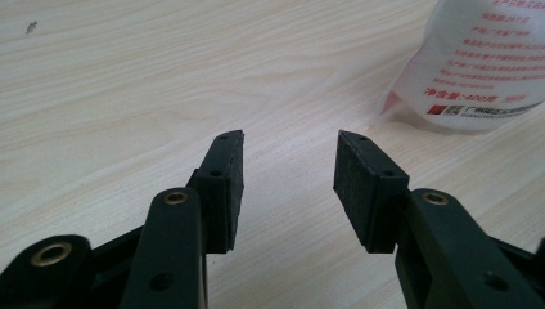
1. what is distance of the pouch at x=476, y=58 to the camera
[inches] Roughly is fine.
5 in
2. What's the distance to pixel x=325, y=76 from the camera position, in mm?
203 mm
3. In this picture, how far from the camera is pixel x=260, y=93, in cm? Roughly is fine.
19 cm
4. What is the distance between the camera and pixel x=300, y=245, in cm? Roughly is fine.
14 cm
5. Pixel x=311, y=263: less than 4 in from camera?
no
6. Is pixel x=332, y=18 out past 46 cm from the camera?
no
